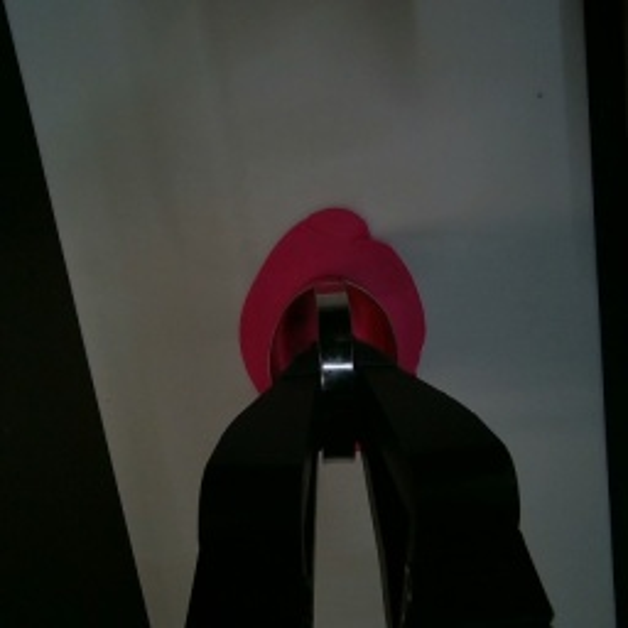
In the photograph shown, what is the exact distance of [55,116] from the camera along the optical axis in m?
0.192

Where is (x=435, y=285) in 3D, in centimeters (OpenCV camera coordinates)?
(6.3, -1.1, 19.7)

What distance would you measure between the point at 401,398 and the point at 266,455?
1.42 inches

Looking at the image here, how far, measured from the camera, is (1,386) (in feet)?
0.700

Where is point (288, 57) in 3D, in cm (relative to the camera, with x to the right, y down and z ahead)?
(-1.2, -9.3, 18.5)

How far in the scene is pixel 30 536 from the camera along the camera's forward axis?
0.226 meters

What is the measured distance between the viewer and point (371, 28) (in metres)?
0.181

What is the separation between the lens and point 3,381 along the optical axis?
21.3 centimetres

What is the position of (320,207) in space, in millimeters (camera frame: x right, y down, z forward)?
(3, -40, 194)

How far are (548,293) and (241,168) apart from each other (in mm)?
164

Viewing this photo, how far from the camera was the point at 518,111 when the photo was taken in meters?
0.185

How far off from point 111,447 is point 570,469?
0.839ft

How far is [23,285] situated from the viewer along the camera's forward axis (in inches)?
8.09

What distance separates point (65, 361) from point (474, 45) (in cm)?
24.6

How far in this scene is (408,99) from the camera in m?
0.185

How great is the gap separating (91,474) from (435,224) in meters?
0.218

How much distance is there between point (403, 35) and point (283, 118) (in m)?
0.064

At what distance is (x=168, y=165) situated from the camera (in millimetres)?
194
